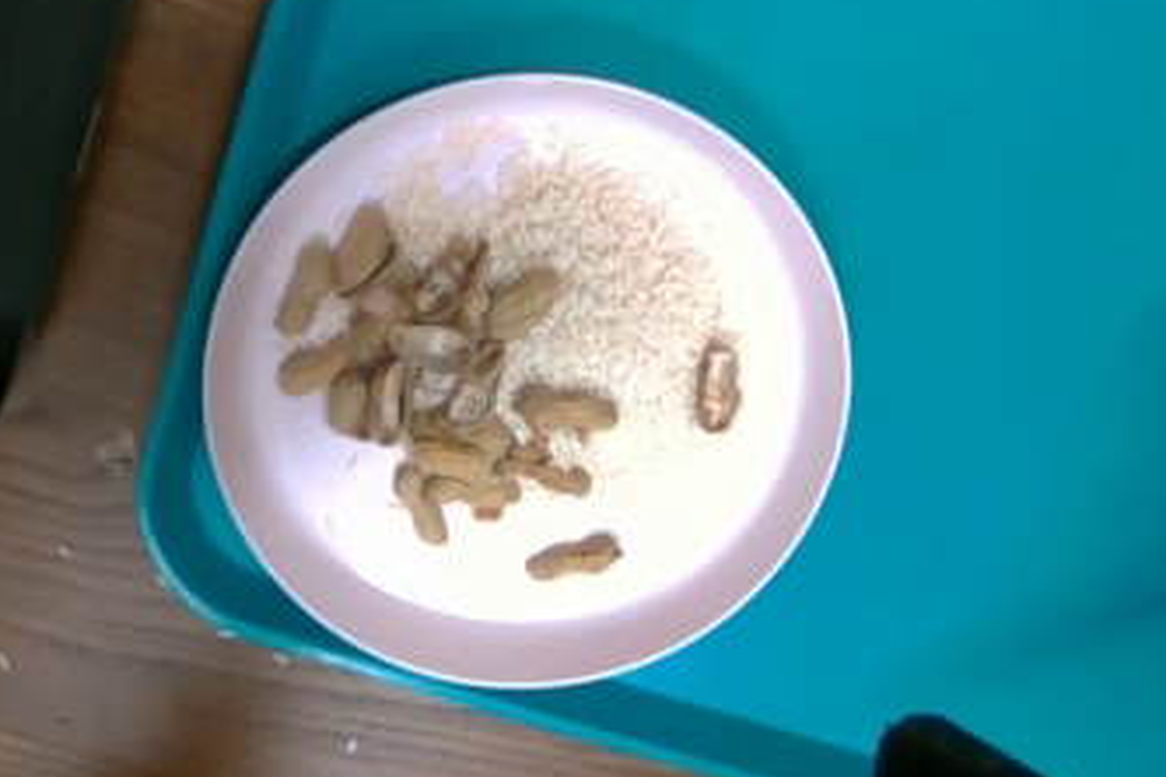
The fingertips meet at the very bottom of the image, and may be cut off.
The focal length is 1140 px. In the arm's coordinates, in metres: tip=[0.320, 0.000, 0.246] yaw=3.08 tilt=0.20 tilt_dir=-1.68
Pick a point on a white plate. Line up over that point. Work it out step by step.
White plate: at (439, 610)
Spot straight below the gripper: (407, 260)
Gap right in the picture ≈ 0.011 m
Gap up in the picture ≈ -0.114 m
Picture right, in the arm's axes = (cos(yaw), sin(yaw)) = (cos(3.08), sin(3.08)) = (-0.998, 0.062)
Picture up, in the arm's axes = (-sin(yaw), cos(yaw)) = (-0.062, -0.998)
Move = gap right × picture right + gap up × picture up = 0.011 × (-0.998, 0.062) + (-0.114) × (-0.062, -0.998) = (-0.004, 0.114) m
New position = tip + move = (0.320, 0.000) + (-0.004, 0.114) = (0.316, 0.114) m
Distance to move = √((-0.004)² + 0.114²) = 0.114 m
Lined up already (within 0.02 m)? 0.114 ≥ 0.02, so no
